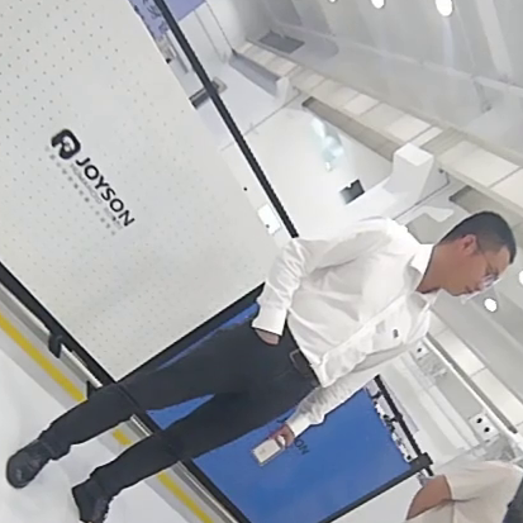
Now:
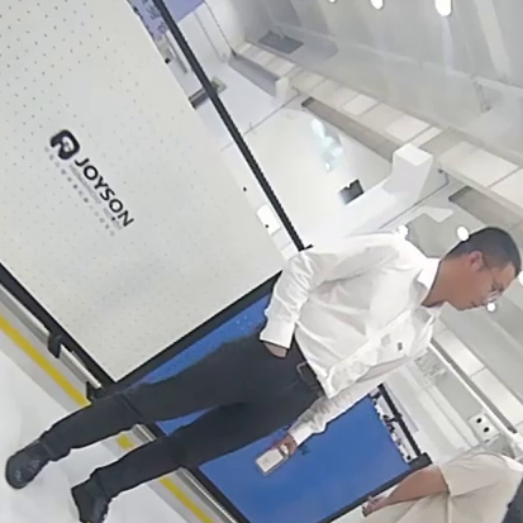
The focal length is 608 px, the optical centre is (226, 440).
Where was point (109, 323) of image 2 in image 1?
[109, 322]
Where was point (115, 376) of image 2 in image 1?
[116, 376]
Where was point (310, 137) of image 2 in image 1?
[311, 137]
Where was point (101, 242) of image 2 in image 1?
[102, 241]
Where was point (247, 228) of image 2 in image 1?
[247, 227]
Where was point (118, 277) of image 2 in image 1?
[119, 277]
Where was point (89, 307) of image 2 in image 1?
[89, 306]
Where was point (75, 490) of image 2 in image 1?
[76, 490]
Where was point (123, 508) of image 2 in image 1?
[123, 506]
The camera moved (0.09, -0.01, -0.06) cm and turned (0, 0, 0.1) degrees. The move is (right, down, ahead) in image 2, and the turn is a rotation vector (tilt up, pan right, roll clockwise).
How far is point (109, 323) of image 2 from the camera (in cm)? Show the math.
Same point in image 1: (109, 322)
Lens distortion: small
Corrected for the turn = (109, 322) rotated by (0, 0, -0.1) degrees = (109, 322)
Parallax in y = 322 - 323 = -1 px, too small to triangulate
Estimated depth ~ 267.6 cm
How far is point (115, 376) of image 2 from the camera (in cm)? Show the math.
Same point in image 1: (116, 376)
Lens distortion: small
Corrected for the turn = (116, 376) rotated by (0, 0, -0.1) degrees = (116, 376)
Parallax in x = 116 - 115 = 1 px, too small to triangulate
Estimated depth ~ 285.4 cm
